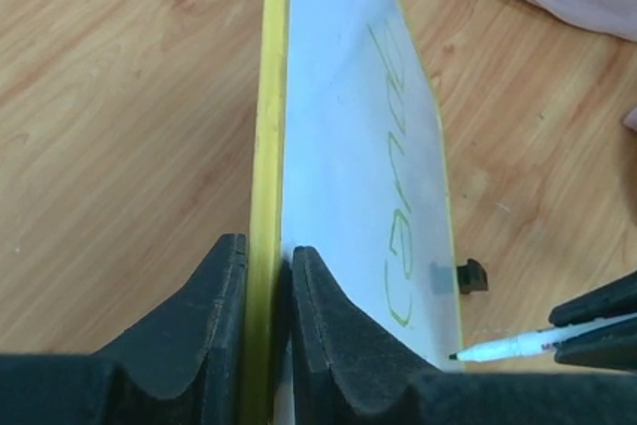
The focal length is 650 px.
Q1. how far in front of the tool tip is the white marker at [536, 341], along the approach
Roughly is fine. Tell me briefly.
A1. Roughly 4 centimeters.

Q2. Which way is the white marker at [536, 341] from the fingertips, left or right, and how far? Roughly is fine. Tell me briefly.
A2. Around 11 centimeters to the right.

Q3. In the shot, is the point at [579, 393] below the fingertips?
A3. Yes.

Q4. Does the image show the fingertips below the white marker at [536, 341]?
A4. No.

